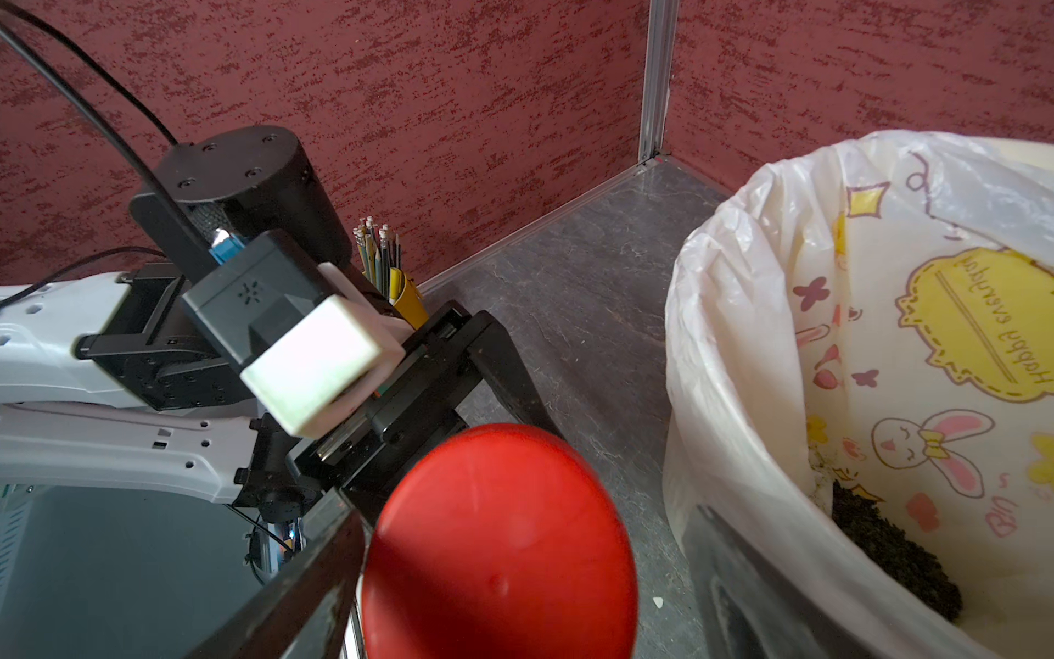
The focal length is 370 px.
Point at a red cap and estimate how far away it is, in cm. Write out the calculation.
Location: (499, 561)
Endpoints: (371, 541), (628, 541)
Apparent size = 628 − 371 = 257 px
Actual size ≈ 5.7 cm
Depth = focal length × actual size ÷ apparent size = 370 × 5.7 ÷ 257 = 8.2 cm
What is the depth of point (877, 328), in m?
0.25
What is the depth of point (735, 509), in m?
0.18
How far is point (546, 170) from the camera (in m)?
0.71
